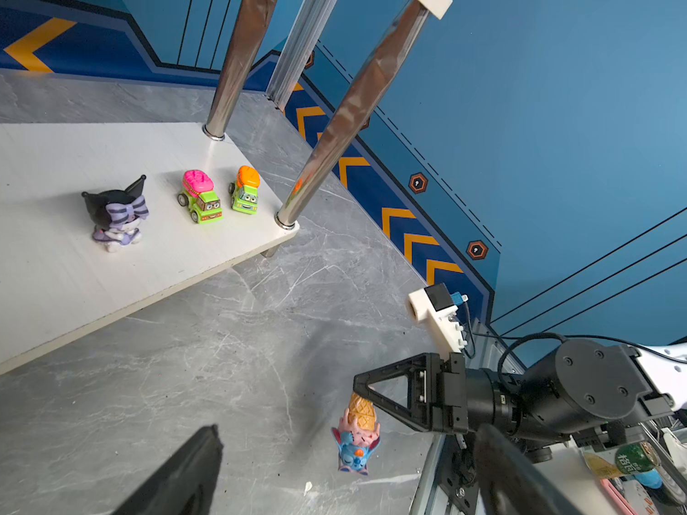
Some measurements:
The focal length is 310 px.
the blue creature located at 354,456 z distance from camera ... 0.32 m
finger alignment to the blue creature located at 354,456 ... right: 0.01 m, down: 0.22 m
